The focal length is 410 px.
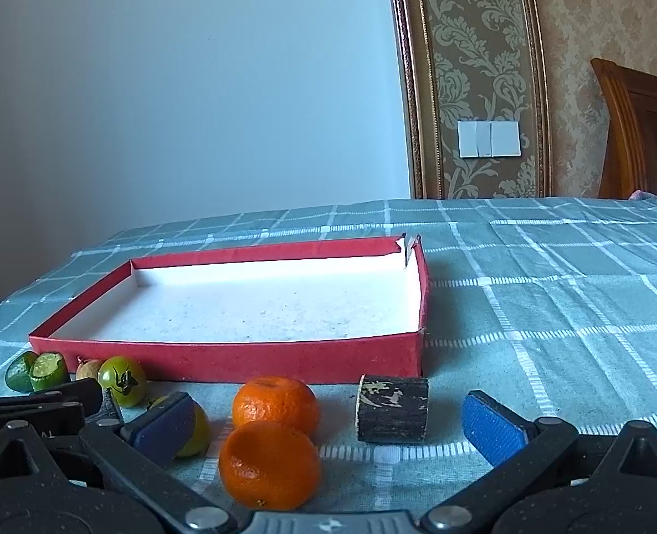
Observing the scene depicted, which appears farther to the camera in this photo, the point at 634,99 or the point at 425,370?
the point at 634,99

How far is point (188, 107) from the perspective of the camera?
884 mm

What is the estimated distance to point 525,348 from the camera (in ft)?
0.837

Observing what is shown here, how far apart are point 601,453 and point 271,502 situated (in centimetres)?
12.7

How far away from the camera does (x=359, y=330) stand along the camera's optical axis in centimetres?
30.9

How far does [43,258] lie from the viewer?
3.046 ft

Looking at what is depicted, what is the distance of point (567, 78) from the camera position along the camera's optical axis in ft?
3.139

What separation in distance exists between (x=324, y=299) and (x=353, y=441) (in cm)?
17.8

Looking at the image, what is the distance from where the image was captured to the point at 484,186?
0.962 meters

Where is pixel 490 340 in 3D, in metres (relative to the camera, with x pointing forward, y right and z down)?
(0.273, 0.114, 0.050)

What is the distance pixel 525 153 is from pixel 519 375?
89.3 cm

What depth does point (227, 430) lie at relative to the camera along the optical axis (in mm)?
216

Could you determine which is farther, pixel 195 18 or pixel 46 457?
pixel 195 18

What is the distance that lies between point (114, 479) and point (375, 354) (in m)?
0.185

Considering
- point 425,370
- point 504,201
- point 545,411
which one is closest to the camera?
point 545,411

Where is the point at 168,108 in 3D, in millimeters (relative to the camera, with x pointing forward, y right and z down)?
(878, -375, -379)

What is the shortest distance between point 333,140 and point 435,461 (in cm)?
86.1

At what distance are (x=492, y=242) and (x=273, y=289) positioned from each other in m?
0.269

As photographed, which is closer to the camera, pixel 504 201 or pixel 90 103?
pixel 504 201

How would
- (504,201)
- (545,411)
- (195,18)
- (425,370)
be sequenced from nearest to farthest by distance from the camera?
(545,411), (425,370), (504,201), (195,18)

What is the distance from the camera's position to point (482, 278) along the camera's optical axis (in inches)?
14.84

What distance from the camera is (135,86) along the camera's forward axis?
85.0 cm

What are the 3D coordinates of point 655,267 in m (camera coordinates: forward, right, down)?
(0.358, 0.365, -0.007)
